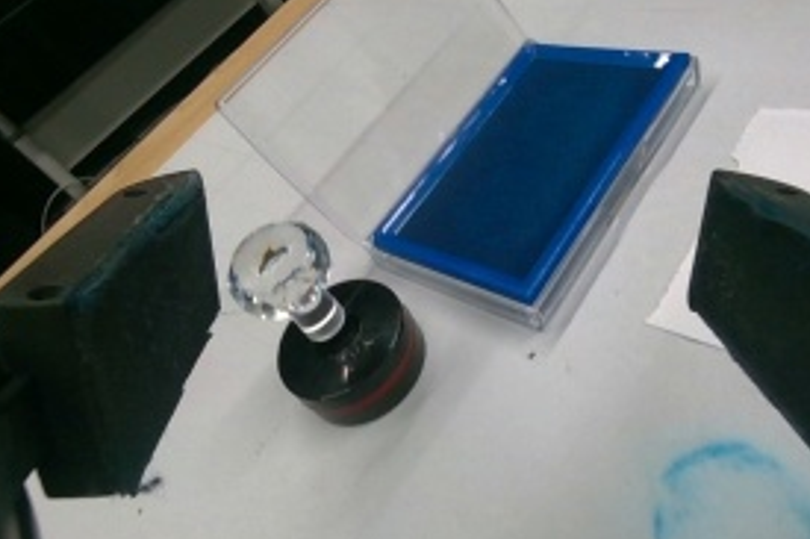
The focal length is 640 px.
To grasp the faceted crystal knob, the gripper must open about 0.030 meters.
